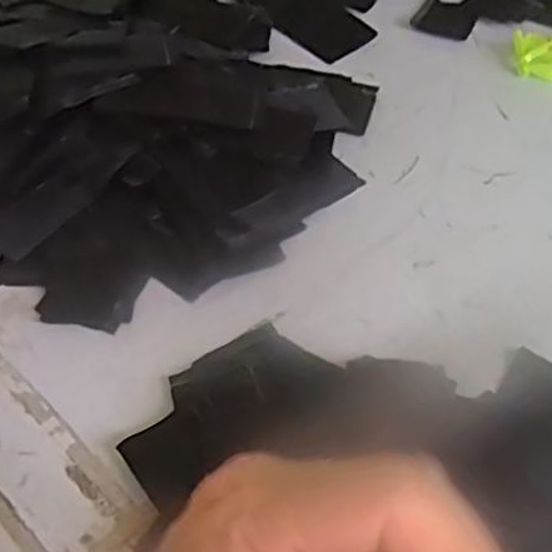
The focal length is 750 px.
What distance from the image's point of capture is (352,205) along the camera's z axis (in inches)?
20.21

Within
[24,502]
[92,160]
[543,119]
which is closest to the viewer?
[24,502]

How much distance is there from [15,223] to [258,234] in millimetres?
160

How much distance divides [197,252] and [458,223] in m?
0.178

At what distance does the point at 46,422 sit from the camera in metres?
0.416

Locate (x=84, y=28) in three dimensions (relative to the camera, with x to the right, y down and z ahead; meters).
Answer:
(-0.146, -0.188, 0.577)

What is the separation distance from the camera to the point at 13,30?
1.866 feet

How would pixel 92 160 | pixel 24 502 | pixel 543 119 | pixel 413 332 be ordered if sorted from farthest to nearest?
pixel 543 119 > pixel 92 160 > pixel 413 332 > pixel 24 502

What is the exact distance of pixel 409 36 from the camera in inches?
25.06

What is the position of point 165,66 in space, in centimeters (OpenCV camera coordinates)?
(-7.9, -14.9, 54.1)

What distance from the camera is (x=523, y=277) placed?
18.81 inches

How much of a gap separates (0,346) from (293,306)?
0.583 ft

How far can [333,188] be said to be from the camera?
0.519 m

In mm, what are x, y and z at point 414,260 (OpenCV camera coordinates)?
(90, -10, 489)

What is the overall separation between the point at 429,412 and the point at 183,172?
230 mm

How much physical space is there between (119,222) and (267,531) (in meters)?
0.364

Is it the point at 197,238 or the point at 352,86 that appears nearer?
the point at 197,238

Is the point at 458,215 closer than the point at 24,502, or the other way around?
the point at 24,502

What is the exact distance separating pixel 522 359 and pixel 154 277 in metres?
0.226

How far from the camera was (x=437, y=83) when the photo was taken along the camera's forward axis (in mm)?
595

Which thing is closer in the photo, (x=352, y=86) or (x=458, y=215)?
(x=458, y=215)

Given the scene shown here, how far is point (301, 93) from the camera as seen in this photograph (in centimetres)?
57.2

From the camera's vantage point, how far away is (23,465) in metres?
0.401
